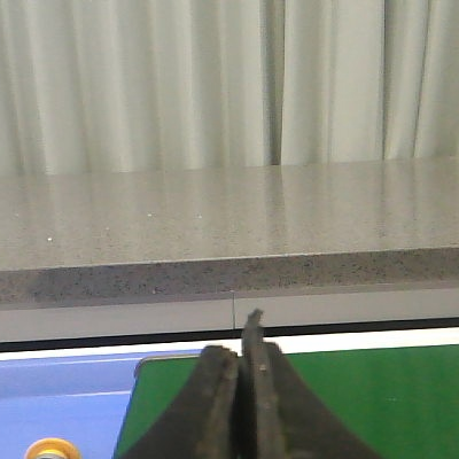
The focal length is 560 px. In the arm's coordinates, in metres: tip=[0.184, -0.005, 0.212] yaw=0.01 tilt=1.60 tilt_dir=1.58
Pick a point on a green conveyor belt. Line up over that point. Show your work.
Green conveyor belt: pixel (445, 402)
Going straight down, the gripper lands: below the picture
Gap right in the picture: about 0.138 m
Gap up in the picture: about 0.222 m
Picture right, in the arm's axes = (cos(yaw), sin(yaw)) = (cos(0.01), sin(0.01)) = (1.000, 0.010)
Picture up, in the arm's axes = (-sin(yaw), cos(yaw)) = (-0.010, 1.000)
Move = gap right * picture right + gap up * picture up = 0.138 * (1.000, 0.010) + 0.222 * (-0.010, 1.000) = (0.136, 0.223) m
Target = tip + move = (0.184, -0.005) + (0.136, 0.223) = (0.320, 0.218) m
Distance to move = sqrt(0.136^2 + 0.223^2) = 0.261 m
Already lined up (within 0.02 m)? 0.261 >= 0.02, so no
